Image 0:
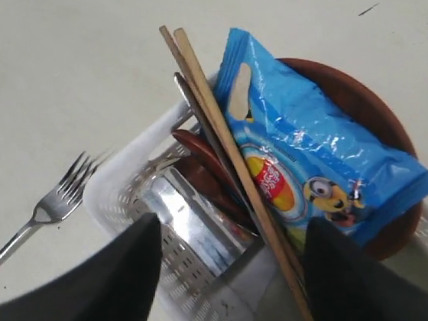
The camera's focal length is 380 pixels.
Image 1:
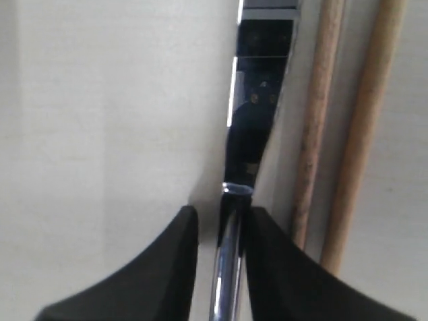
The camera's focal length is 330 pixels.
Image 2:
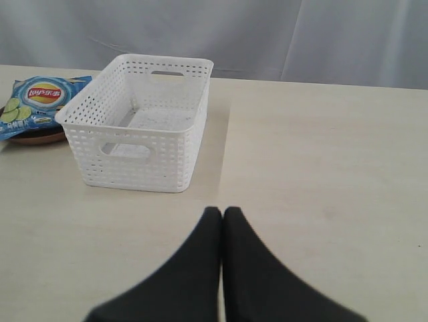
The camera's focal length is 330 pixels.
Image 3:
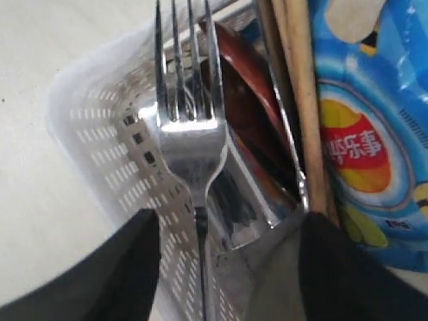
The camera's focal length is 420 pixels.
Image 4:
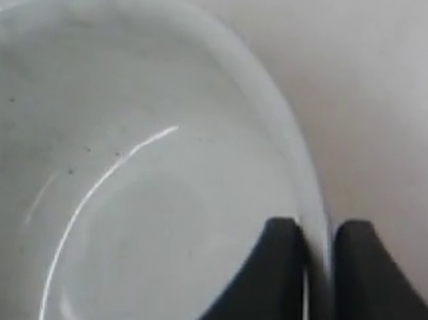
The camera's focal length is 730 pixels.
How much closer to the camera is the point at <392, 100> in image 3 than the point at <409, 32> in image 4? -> 40 mm
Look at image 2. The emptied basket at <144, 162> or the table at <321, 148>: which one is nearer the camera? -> The emptied basket
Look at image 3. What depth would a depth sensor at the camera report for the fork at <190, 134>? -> 133 mm
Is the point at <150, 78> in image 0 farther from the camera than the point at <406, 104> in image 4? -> Yes
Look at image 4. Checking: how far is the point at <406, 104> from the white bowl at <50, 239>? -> 96 mm
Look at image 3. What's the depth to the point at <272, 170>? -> 185 mm
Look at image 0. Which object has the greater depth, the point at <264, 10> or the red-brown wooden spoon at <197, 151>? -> The point at <264, 10>
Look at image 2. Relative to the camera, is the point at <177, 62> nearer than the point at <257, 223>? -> No
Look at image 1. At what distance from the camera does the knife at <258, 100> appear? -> 93 mm
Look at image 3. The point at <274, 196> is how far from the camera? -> 187 mm
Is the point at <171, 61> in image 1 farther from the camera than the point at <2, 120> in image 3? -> No
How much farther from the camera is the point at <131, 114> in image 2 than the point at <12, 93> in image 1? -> 430 mm
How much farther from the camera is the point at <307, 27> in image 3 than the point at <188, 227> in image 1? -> 42 mm
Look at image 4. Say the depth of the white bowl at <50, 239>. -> 194 mm
